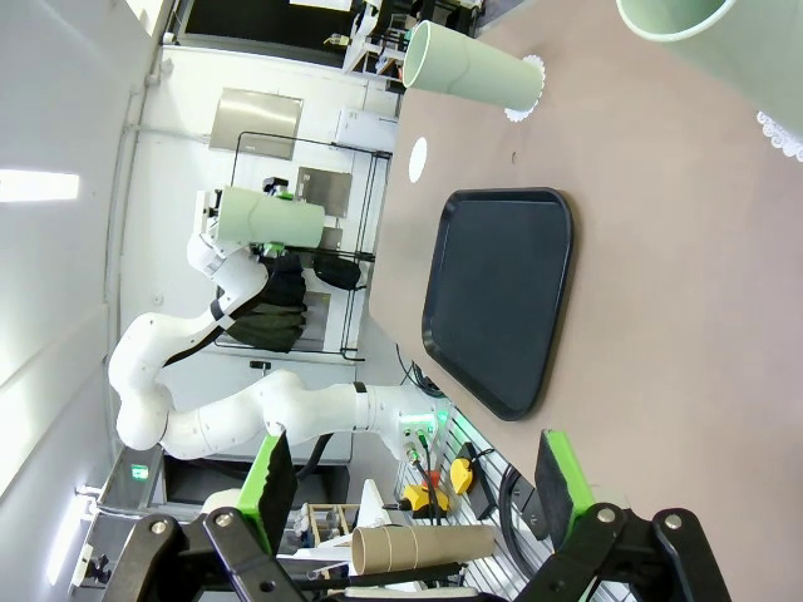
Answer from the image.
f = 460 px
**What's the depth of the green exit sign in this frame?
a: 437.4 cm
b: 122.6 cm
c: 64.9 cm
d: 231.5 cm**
a

